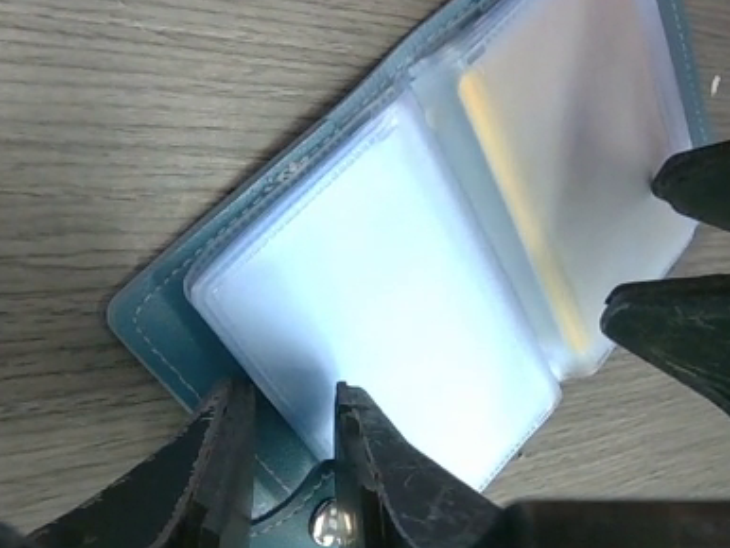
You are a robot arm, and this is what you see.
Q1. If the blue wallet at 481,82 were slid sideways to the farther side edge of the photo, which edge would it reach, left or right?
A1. left

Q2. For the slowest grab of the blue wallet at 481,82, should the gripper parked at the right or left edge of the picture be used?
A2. left

